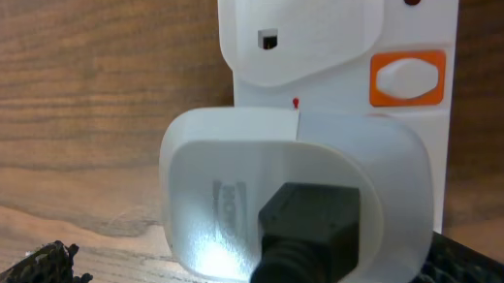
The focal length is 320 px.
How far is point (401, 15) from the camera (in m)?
0.088
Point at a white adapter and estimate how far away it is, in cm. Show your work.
Pixel: (338, 38)
Edges: (185, 113), (446, 134)
Span in the image = √((446 - 185)² + (134 - 113)²) = 262 px
Real span ≈ 7.8 cm
Depth = focal length × real span / span in the image = 320 × 7.8 / 262 = 9.5 cm
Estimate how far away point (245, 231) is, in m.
0.081
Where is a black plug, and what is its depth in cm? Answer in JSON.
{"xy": [308, 217], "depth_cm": 5.1}
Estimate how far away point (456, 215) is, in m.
0.114
